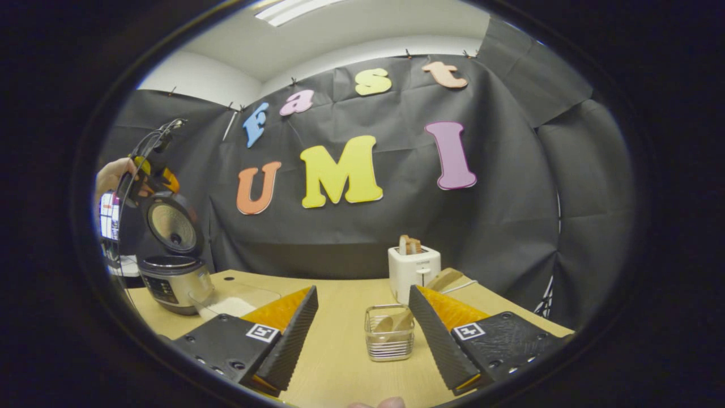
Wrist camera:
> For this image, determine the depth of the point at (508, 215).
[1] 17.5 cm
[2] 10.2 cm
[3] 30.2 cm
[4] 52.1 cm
[4]
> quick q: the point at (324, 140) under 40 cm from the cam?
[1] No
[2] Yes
[1]
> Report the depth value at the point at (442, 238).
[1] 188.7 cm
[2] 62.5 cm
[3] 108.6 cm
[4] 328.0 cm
[2]
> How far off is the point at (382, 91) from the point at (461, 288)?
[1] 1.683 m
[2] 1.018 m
[2]
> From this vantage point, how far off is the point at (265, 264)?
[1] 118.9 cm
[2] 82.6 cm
[2]
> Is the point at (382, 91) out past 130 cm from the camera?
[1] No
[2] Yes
[1]
